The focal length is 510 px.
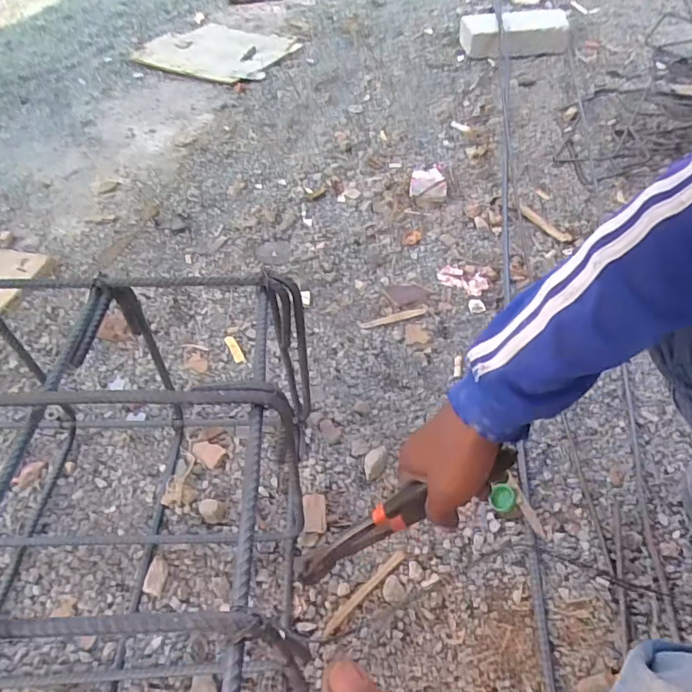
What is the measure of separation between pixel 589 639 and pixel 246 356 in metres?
0.556

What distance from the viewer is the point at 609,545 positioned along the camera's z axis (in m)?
0.568

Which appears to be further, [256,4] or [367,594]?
[256,4]

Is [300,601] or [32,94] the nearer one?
[300,601]

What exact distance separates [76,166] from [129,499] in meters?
0.858

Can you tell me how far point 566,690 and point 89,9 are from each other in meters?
2.172

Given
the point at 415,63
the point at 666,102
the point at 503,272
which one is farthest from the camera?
the point at 415,63

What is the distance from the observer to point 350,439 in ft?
2.233

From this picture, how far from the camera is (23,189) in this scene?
3.587 feet

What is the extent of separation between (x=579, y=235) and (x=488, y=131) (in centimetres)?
45.5

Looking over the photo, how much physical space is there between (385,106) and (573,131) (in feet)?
1.567

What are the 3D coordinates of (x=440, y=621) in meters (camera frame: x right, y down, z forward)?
(0.098, 0.285, 0.530)

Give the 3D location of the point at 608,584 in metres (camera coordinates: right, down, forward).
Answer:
(0.277, 0.251, 0.539)

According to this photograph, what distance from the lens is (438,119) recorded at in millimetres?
1346

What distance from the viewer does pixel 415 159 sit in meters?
1.191

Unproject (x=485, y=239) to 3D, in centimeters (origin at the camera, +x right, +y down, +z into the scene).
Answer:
(26.5, -20.3, 97.2)

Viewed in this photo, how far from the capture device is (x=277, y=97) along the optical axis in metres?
1.356

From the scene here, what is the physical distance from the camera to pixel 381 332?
81.4cm

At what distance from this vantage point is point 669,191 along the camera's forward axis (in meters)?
0.293

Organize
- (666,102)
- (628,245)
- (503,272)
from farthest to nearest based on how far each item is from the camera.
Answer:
(666,102)
(503,272)
(628,245)

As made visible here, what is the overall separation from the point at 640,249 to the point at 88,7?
2051mm

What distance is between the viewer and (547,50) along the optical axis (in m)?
1.633
